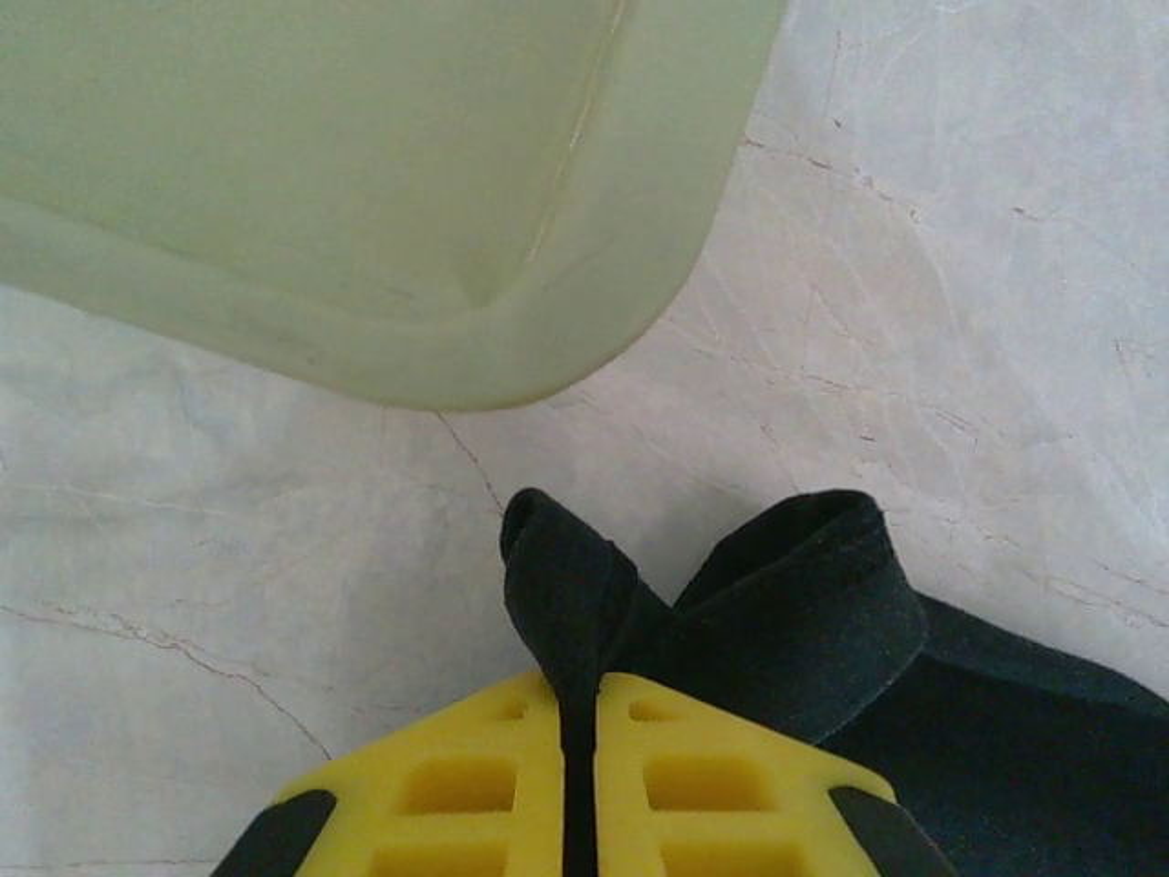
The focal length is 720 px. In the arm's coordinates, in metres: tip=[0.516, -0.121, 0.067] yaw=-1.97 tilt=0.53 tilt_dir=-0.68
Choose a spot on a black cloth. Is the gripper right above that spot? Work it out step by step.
Black cloth: pixel (1020, 750)
Spot straight below the gripper: (543, 640)
Gap right in the picture ≈ 0.090 m
Gap up in the picture ≈ -0.023 m
Picture right, in the arm's axes = (cos(yaw), sin(yaw)) = (cos(-1.97), sin(-1.97)) = (-0.389, -0.921)
Picture up, in the arm's axes = (-sin(yaw), cos(yaw)) = (0.921, -0.389)
Move = gap right × picture right + gap up × picture up = 0.090 × (-0.389, -0.921) + (-0.023) × (0.921, -0.389) = (-0.056, -0.074) m
New position = tip + move = (0.516, -0.121) + (-0.056, -0.074) = (0.460, -0.195) m
Length of the move = √((-0.056)² + (-0.074)²) = 0.093 m
Lined up (within 0.02 m)? 0.093 ≥ 0.02, so no
